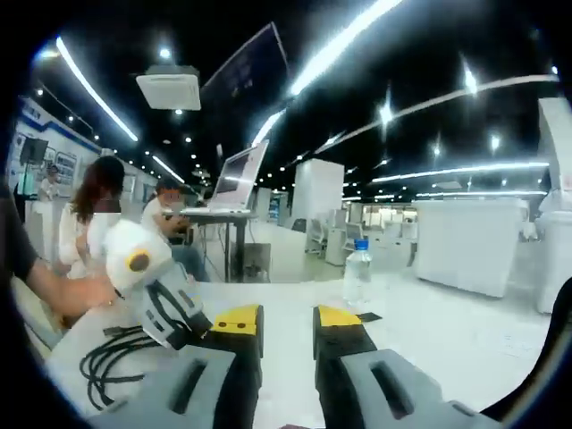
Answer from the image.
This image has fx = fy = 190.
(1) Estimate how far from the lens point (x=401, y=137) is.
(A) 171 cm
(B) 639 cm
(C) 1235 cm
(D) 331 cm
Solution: (D)
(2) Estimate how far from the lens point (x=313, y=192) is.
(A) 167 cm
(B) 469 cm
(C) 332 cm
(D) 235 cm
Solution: (B)
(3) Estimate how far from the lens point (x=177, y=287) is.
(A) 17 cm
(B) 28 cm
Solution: (A)
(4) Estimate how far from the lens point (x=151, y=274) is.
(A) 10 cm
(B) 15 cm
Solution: (B)
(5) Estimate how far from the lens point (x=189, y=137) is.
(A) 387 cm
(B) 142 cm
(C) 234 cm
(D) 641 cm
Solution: (A)
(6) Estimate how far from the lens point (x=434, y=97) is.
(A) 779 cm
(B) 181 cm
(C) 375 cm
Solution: (B)
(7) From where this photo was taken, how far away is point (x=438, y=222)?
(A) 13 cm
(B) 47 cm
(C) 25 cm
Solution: (B)
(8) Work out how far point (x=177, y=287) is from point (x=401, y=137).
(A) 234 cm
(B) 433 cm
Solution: (B)
